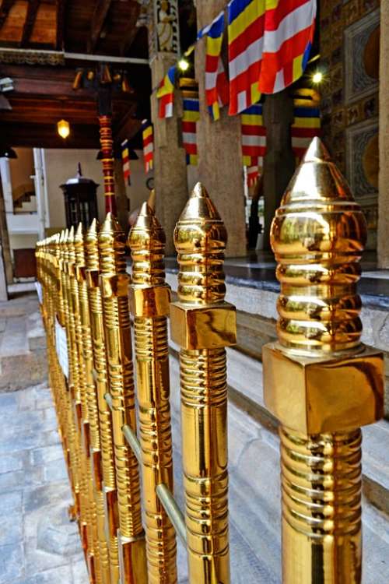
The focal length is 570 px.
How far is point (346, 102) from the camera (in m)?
3.296
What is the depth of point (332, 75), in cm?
339.4
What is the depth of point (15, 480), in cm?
195.8
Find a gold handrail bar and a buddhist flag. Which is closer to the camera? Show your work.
Gold handrail bar: at (160, 487), depth ~ 86.6 cm
Buddhist flag: at (215, 67), depth ~ 271.7 cm
Depths: 86.6 < 271.7
Closer to the camera: gold handrail bar
